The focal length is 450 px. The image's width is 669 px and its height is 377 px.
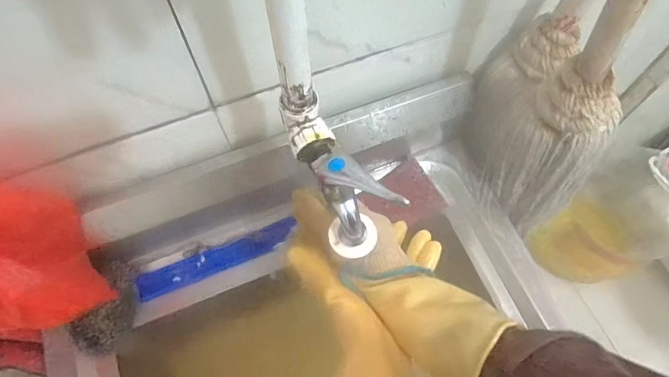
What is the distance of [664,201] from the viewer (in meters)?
1.048

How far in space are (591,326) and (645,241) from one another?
265 millimetres

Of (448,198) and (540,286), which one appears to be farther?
(448,198)

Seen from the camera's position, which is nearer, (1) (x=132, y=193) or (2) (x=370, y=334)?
(2) (x=370, y=334)

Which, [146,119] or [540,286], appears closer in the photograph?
[146,119]

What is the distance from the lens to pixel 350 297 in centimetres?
40.4

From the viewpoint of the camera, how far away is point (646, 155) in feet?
3.317

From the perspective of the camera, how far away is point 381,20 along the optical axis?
17.56 inches

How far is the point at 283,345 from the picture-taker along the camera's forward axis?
0.692 metres

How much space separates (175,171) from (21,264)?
17.1cm

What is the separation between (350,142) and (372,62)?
10.1cm

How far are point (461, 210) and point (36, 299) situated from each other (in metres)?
0.489

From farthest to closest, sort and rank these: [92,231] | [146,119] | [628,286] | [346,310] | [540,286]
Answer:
[628,286]
[540,286]
[92,231]
[146,119]
[346,310]

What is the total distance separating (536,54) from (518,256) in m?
0.249

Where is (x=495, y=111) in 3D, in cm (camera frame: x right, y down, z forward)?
(21.3, -10.2, 58.5)

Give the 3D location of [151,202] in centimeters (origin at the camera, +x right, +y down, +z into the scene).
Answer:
(-21.2, 1.6, 52.4)

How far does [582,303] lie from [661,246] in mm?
245

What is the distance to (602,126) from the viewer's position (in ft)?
1.544

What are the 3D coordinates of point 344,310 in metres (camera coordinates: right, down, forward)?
(0.009, 0.109, 0.399)

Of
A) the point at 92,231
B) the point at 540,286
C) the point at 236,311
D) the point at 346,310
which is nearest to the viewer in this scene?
the point at 346,310

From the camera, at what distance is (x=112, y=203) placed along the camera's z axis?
501 mm

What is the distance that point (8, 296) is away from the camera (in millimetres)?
417

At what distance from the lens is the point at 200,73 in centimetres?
41.1
